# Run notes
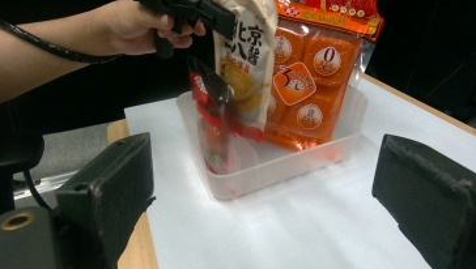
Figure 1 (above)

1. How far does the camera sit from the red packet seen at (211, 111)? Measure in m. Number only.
0.327
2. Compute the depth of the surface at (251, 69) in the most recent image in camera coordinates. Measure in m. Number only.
0.281
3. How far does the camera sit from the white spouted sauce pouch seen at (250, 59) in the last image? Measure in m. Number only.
0.279
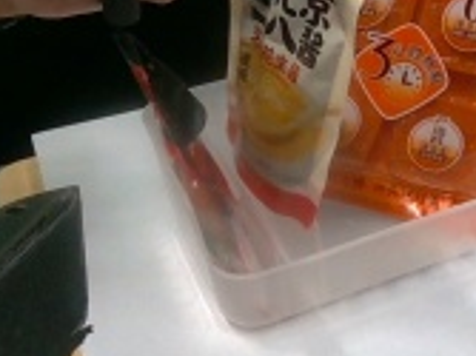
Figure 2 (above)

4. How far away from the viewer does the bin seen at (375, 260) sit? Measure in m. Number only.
0.353
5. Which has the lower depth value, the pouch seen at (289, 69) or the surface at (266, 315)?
pouch seen at (289, 69)
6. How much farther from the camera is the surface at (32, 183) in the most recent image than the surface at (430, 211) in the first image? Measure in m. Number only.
0.468
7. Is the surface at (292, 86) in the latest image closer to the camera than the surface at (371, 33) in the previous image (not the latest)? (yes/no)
Yes
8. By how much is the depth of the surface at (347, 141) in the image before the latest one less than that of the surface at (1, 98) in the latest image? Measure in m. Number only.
1.124
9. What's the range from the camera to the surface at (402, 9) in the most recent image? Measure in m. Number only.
0.388
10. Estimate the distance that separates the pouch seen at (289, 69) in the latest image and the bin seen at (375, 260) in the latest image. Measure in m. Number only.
0.127
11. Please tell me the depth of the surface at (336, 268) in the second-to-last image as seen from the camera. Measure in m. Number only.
0.282
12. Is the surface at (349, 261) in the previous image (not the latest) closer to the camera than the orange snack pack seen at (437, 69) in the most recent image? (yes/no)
Yes
